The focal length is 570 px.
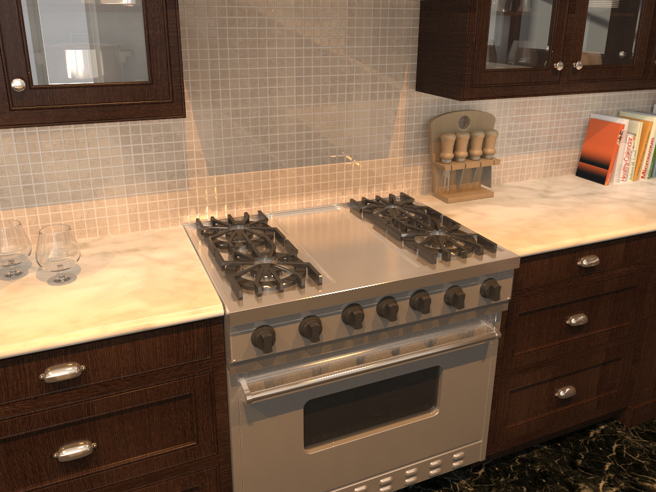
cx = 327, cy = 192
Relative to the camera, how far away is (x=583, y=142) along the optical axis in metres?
2.64

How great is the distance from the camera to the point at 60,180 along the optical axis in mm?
1786

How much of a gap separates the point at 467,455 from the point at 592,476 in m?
0.52

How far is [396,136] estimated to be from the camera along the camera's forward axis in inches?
87.7

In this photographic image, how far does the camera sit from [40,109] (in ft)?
4.73

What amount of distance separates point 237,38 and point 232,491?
4.61 ft

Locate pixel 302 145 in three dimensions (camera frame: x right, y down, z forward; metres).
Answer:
(-0.10, -0.17, 2.08)

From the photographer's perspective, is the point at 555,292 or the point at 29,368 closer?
the point at 29,368

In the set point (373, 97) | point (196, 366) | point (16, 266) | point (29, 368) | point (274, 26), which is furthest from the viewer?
point (373, 97)

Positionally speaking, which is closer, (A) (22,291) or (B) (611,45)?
(A) (22,291)

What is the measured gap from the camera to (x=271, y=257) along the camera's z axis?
1.66 m

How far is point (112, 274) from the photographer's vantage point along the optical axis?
1.61m

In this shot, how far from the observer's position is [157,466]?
1.52 m

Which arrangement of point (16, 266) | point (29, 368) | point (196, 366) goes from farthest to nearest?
point (16, 266) → point (196, 366) → point (29, 368)

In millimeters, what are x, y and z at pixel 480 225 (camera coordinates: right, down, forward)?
(541, 116, 2011)

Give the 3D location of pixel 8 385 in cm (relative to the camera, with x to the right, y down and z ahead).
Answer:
(-73, 44, 130)

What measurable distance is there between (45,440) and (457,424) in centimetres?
126

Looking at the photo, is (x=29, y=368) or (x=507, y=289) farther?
(x=507, y=289)

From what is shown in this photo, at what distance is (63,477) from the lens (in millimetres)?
1428

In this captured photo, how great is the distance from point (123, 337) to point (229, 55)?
97 centimetres

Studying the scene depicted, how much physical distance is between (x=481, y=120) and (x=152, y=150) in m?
1.29

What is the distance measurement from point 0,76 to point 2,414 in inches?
31.6

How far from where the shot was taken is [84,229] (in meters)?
1.86
